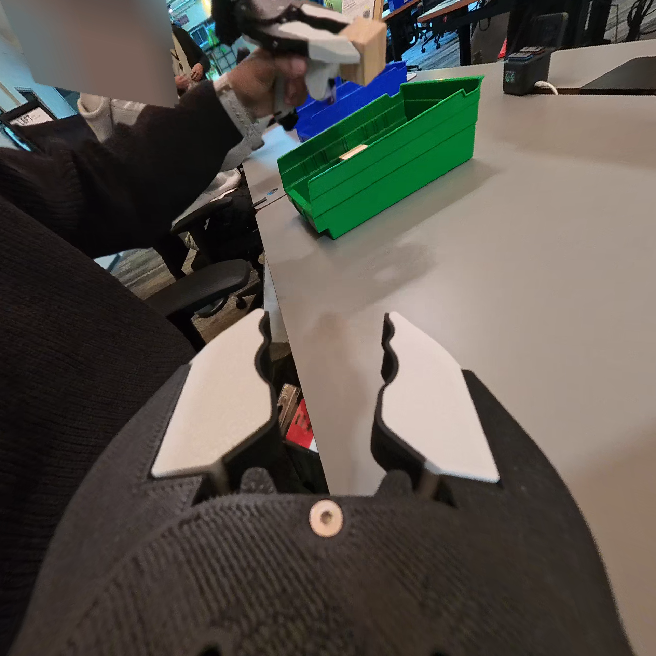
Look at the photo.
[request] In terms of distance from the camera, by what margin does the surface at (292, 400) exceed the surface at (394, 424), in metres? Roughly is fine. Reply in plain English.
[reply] 0.27 meters, approximately.
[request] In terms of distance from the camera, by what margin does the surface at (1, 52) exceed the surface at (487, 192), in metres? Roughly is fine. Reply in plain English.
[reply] 3.04 meters, approximately.
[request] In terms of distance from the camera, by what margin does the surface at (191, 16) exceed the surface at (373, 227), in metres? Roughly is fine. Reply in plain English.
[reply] 3.64 meters, approximately.
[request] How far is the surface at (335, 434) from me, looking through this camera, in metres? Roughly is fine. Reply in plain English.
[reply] 0.24 meters or so.
